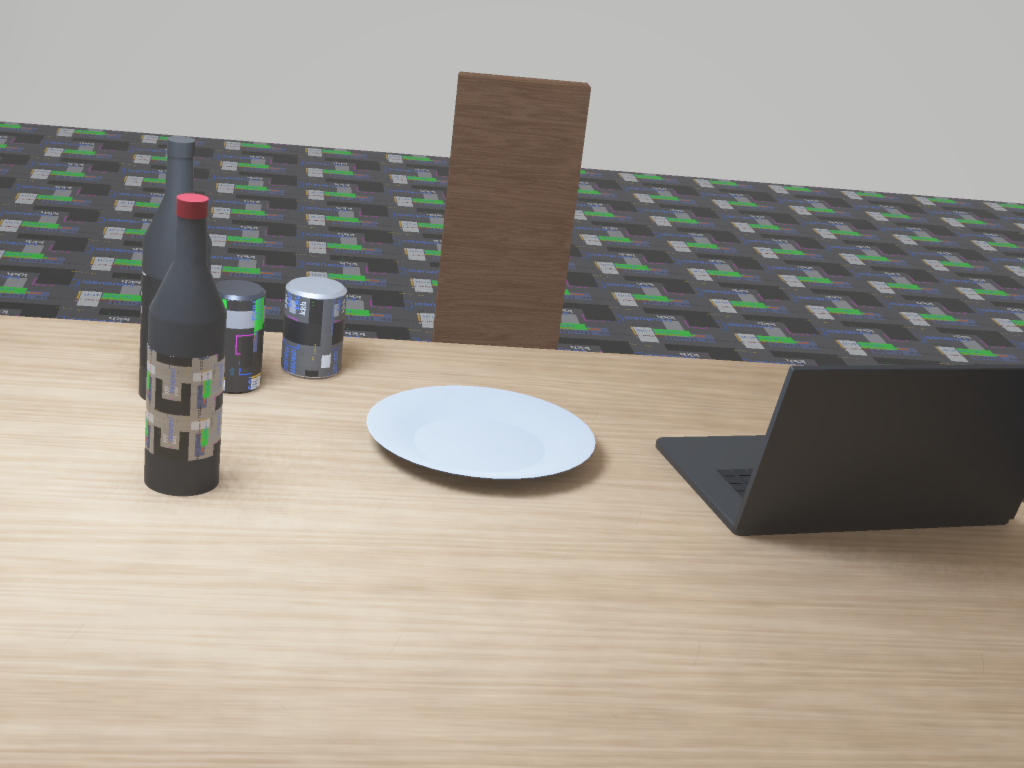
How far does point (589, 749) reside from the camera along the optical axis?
1269 mm

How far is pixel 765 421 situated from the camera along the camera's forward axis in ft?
6.476

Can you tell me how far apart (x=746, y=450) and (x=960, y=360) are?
10.179 feet

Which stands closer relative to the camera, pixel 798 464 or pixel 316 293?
pixel 798 464

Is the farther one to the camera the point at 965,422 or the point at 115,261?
the point at 115,261

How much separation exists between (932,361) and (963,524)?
307.8cm

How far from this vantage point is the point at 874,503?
168.5 cm

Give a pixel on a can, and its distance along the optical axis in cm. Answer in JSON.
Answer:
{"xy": [313, 327], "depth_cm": 190.7}

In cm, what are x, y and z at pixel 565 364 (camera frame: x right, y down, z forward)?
(7.0, -2.6, 208.3)

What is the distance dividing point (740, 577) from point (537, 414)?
1.282 feet

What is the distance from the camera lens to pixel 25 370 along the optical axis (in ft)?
6.112

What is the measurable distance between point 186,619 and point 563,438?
57.4cm

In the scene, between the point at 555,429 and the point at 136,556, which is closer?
the point at 136,556

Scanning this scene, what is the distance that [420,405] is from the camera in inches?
73.32

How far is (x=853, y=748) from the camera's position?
1313mm

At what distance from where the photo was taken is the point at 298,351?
1.920 m

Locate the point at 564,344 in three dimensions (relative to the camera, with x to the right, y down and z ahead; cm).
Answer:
(14.9, -11.2, 449.9)

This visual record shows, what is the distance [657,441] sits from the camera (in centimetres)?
184.9
